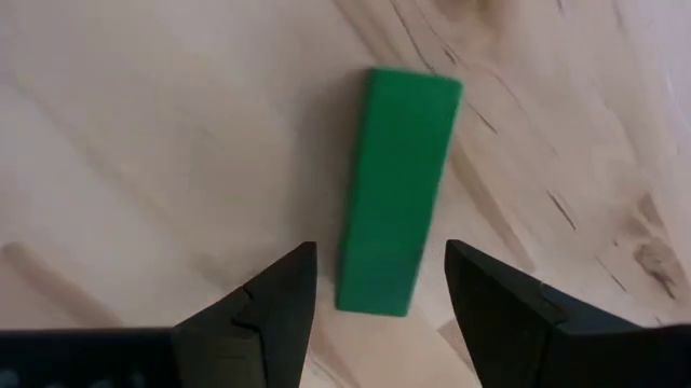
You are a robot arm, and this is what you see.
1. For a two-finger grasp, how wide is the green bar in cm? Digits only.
2.7
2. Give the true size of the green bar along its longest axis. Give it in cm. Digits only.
7.9
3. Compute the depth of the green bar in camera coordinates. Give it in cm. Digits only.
10.5
